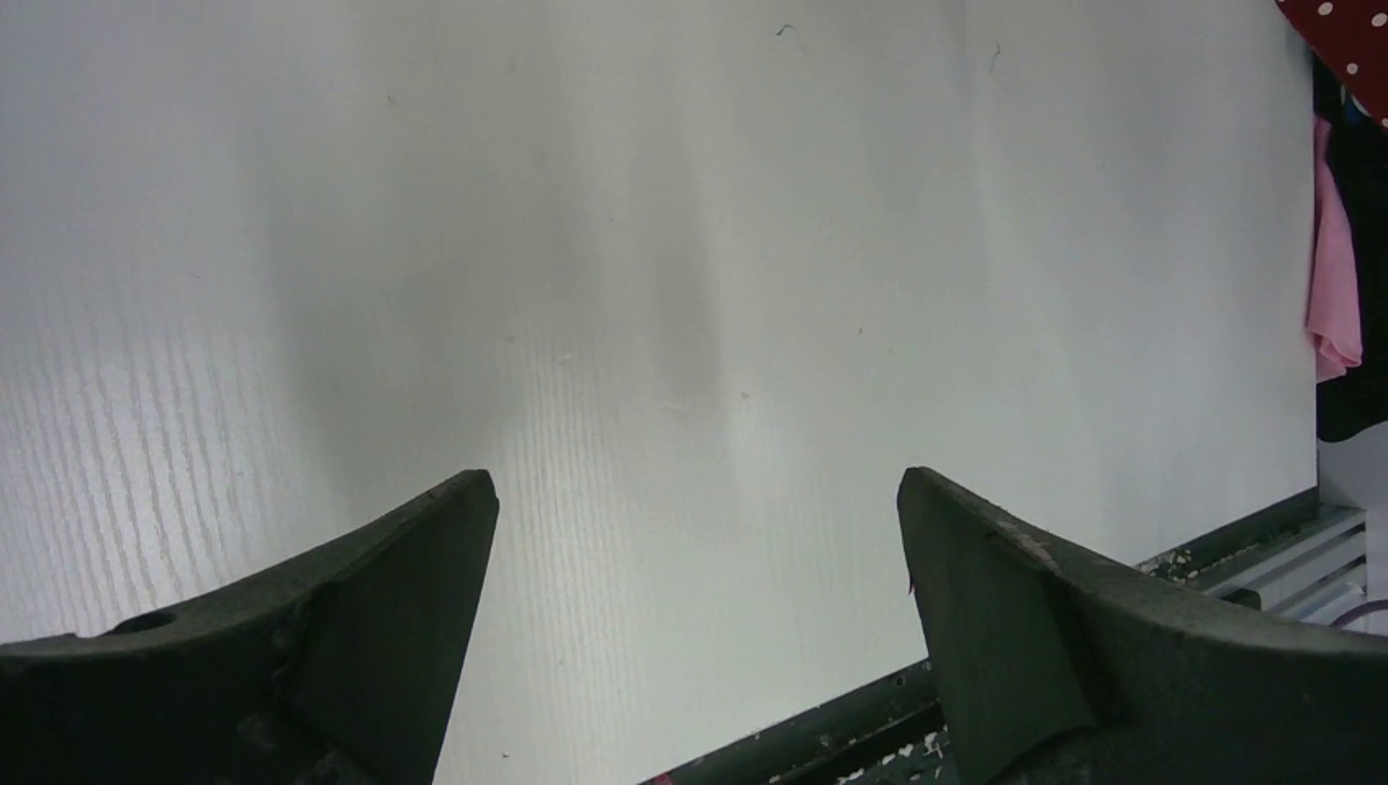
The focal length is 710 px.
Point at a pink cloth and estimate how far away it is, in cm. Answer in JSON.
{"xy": [1333, 314], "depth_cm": 54.8}
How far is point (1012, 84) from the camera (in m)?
0.38
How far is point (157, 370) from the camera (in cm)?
20.7
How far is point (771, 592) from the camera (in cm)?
31.7
